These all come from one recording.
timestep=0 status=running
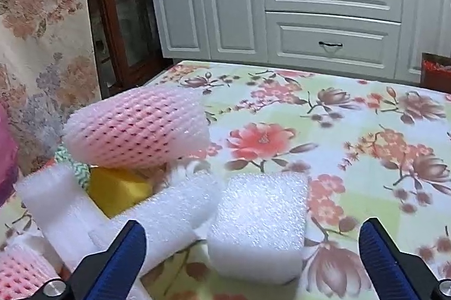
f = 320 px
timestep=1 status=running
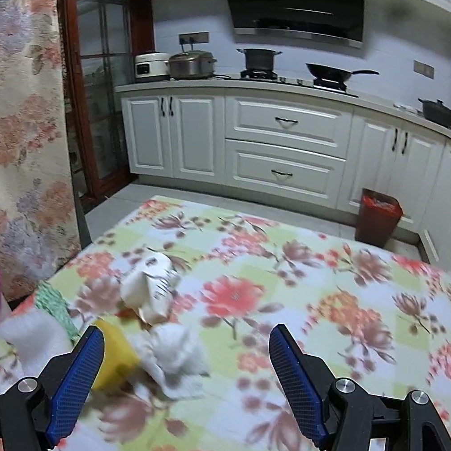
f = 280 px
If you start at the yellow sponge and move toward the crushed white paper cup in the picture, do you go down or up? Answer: Up
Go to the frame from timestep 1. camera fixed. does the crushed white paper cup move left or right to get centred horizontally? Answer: Right
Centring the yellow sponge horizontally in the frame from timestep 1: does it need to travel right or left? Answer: Right
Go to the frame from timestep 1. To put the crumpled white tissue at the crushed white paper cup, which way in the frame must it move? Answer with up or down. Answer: Up
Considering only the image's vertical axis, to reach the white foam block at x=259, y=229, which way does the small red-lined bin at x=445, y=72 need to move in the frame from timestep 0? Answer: Down
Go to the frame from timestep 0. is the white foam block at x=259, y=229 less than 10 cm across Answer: Yep
